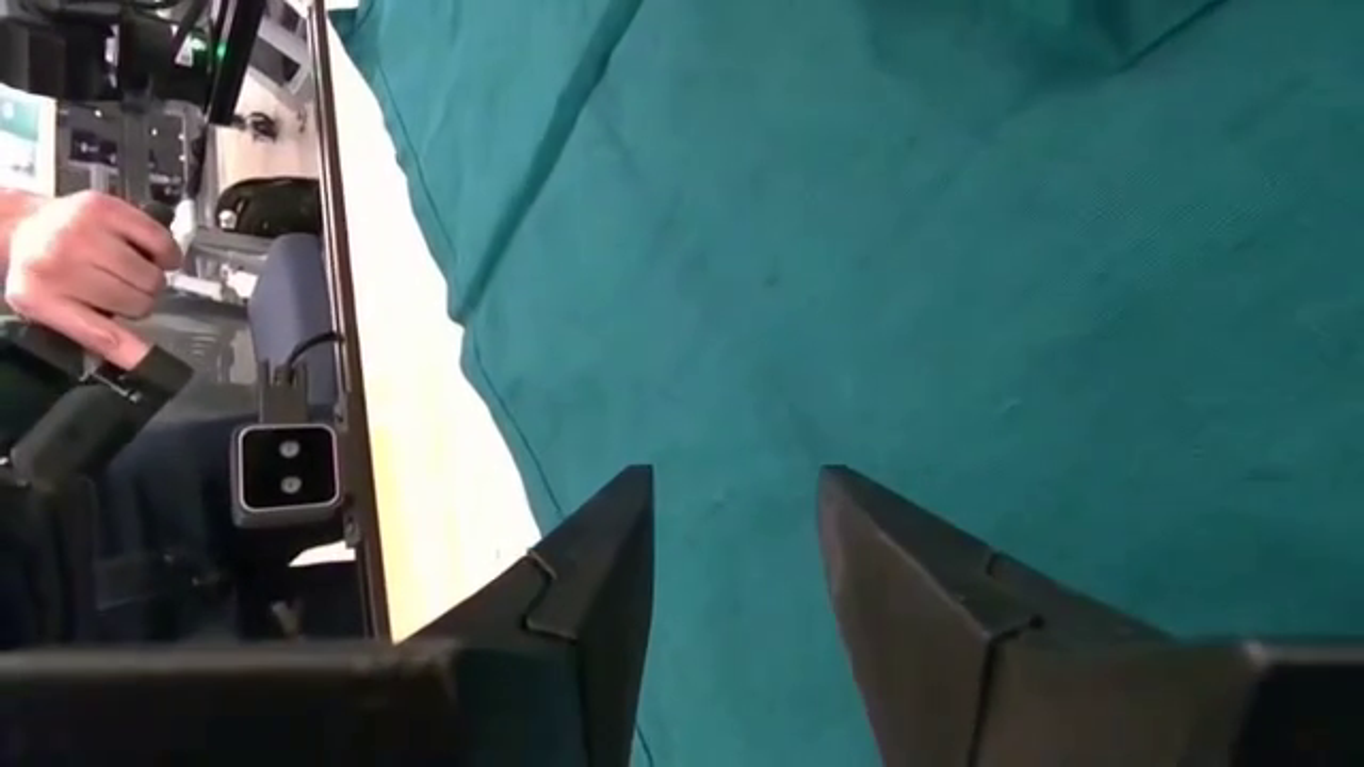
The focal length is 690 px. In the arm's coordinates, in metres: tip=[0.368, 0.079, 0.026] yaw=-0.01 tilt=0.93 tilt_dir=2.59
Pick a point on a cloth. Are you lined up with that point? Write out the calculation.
Cloth: at (926, 241)
Going straight down, the gripper lands at: (884, 490)
Offset right in the image ≈ 0.011 m
Offset up in the image ≈ 0.047 m
Image right, in the arm's axes = (cos(yaw), sin(yaw)) = (cos(-0.01), sin(-0.01)) = (1.000, -0.010)
Image up, in the arm's axes = (-sin(yaw), cos(yaw)) = (0.010, 1.000)
Move = offset right × image right + offset up × image up = 0.011 × (1.000, -0.010) + 0.047 × (0.010, 1.000) = (0.011, 0.047) m
Goal = tip + move = (0.368, 0.079) + (0.011, 0.047) = (0.379, 0.126) m
Distance to move = √(0.011² + 0.047²) = 0.048 m
Lined up (within 0.02 m)? 0.048 ≥ 0.02, so no
